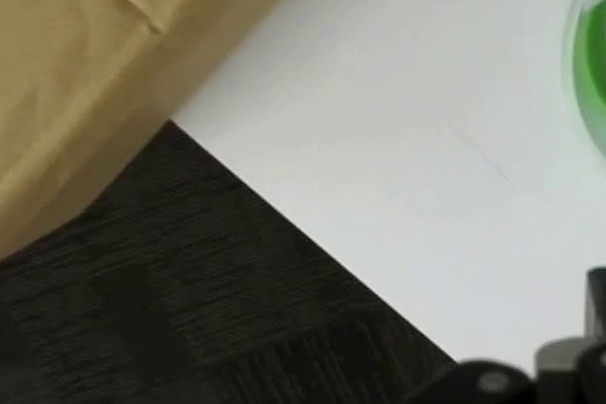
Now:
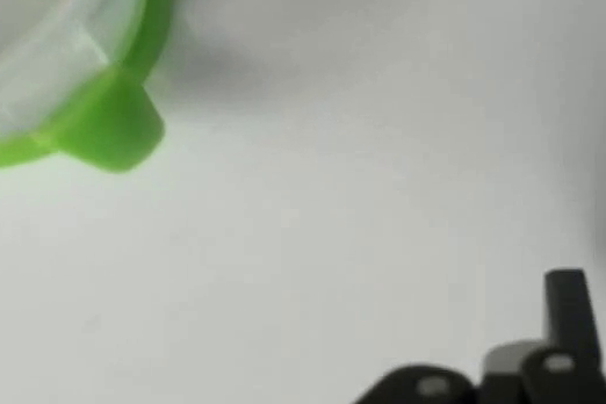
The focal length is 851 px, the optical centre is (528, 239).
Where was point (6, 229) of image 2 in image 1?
out of view
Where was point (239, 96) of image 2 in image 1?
out of view
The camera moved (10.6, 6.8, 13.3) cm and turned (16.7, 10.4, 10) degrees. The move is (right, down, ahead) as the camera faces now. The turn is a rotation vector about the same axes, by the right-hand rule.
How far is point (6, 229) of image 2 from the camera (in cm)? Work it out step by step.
Match in image 1: out of view, so can't triangulate
Depth ≈ 17.1 cm
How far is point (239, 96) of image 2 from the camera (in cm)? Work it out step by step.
Match in image 1: out of view, so can't triangulate
Depth ≈ 18.3 cm
